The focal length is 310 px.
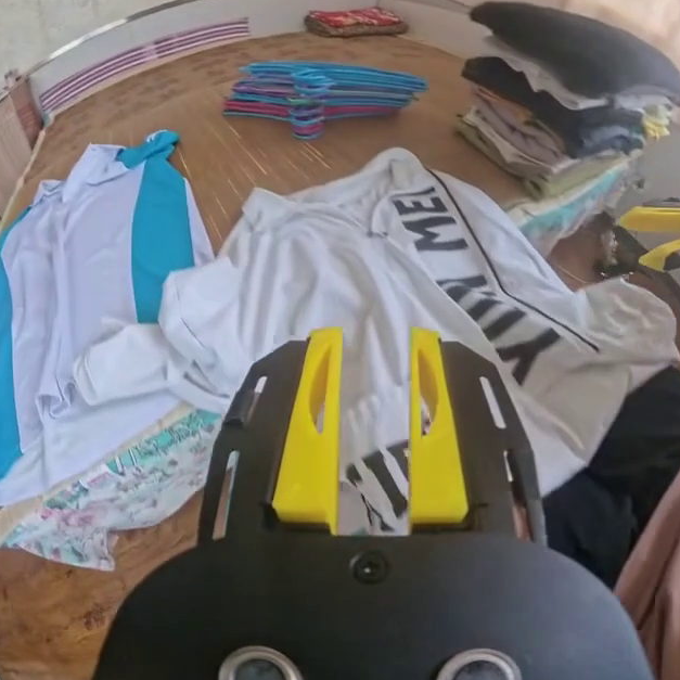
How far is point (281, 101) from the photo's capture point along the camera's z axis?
569 mm

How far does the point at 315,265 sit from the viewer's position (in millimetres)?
366

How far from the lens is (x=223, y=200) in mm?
465

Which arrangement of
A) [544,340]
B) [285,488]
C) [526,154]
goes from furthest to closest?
1. [526,154]
2. [544,340]
3. [285,488]

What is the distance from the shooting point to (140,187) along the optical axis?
0.494 meters

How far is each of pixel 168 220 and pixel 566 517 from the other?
0.642 metres

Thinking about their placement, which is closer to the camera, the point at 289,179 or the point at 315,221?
the point at 315,221

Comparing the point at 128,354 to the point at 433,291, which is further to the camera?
the point at 433,291

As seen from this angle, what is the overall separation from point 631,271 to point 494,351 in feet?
4.715

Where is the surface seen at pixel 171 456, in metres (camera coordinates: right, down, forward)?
(-0.218, 0.148, 0.349)

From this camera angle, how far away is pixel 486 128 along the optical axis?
1.743 ft

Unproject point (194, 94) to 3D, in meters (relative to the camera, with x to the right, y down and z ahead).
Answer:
(-0.517, -0.796, 0.764)

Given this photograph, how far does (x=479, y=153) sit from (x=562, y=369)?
1.795ft

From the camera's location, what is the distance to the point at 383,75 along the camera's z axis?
514 millimetres

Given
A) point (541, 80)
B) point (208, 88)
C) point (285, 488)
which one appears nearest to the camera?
point (285, 488)

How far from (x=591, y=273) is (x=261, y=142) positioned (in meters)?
1.403

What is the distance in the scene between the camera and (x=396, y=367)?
0.304 metres

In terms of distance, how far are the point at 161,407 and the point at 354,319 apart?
0.786 ft

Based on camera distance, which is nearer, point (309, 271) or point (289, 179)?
point (309, 271)

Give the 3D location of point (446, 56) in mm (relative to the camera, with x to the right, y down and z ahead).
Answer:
(478, -1408, 1053)

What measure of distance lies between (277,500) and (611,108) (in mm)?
693

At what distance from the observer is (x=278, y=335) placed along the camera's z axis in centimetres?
33.9

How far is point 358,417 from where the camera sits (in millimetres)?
286
